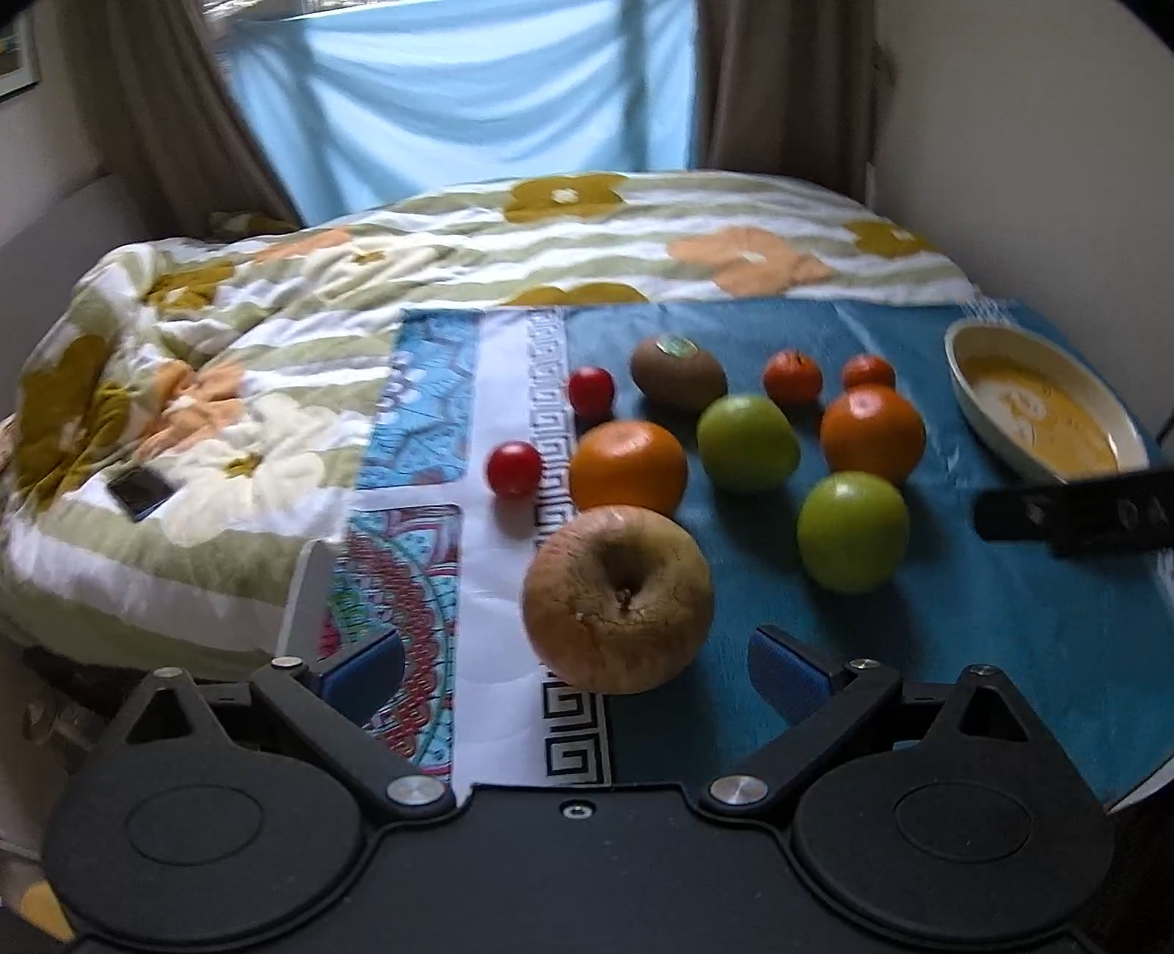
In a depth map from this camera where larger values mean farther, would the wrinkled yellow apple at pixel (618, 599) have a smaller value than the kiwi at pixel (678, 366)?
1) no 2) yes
2
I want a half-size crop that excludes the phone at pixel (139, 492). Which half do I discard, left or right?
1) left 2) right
1
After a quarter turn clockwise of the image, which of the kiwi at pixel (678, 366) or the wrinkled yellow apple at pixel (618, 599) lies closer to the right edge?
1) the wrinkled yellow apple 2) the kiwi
2
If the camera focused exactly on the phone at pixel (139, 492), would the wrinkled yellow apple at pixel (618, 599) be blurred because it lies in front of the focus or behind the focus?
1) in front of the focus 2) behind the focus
1
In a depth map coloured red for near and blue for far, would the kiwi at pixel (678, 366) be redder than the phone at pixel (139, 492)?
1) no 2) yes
2
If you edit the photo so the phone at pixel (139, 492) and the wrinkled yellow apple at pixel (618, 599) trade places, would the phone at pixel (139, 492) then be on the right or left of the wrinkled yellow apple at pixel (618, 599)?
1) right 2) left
1
